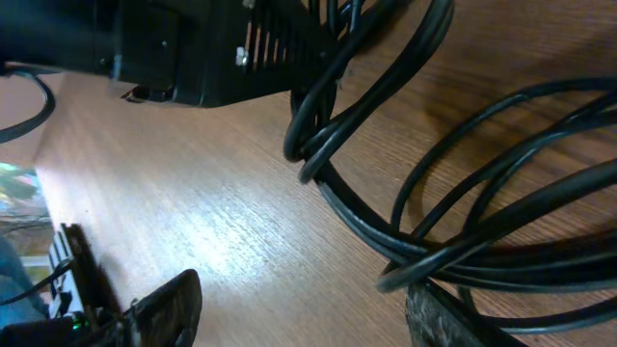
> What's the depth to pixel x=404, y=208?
7.1 inches or so.
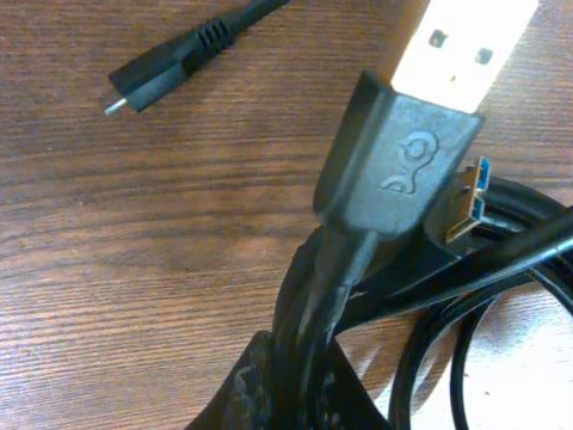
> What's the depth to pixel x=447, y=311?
6.2 inches or so.
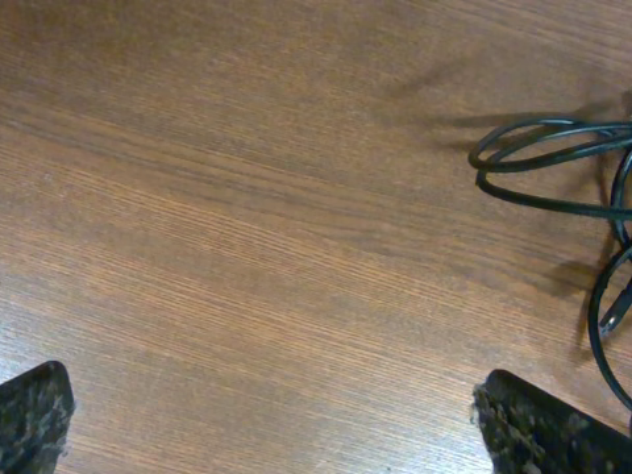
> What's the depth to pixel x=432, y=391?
11.1 inches or so.
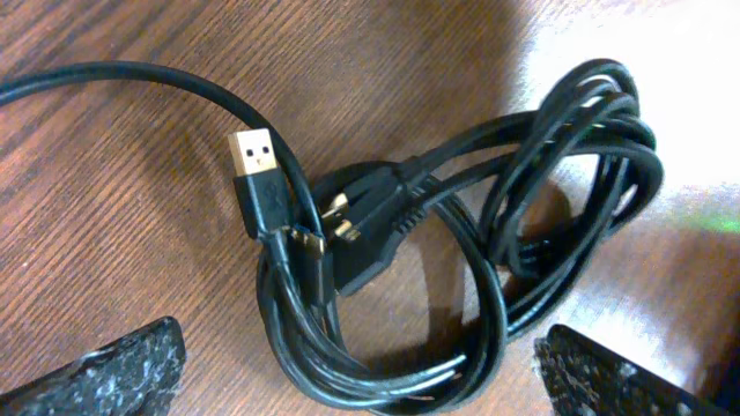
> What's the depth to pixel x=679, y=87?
7.7 inches or so.
